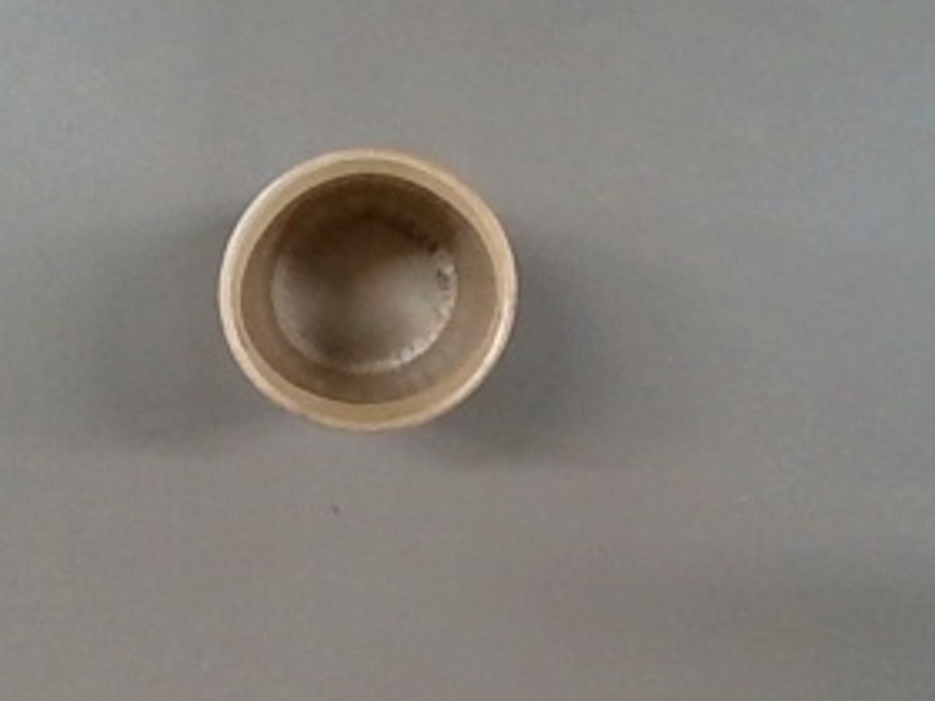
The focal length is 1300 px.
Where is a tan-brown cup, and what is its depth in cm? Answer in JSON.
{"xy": [365, 272], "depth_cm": 47.9}
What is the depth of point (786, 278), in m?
0.49
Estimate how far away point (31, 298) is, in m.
0.49
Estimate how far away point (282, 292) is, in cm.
47.9
